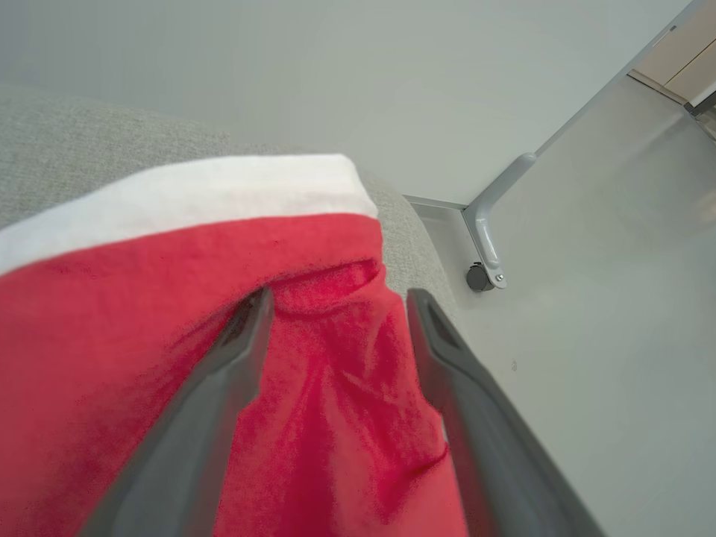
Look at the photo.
[request] Range to the caster at [479, 277]? A rough figure will do.
[reply] 0.85 m.
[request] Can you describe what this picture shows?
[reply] A gripper with two grey fingers is at a piece of red cloth with a white edge, lying on a grey fabric surface, with a pale floor and a wheeled metal leg in the background.
[request] How far are the pale floor at [631, 409] and the caster at [479, 277] from each other? A rough figure will do.
[reply] 0.43 m.
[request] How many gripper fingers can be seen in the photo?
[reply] Two gripper fingers can be seen.
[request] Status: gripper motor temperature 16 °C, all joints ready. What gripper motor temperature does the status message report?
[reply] 16 °C
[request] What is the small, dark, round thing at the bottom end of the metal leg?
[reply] It is a caster wheel.
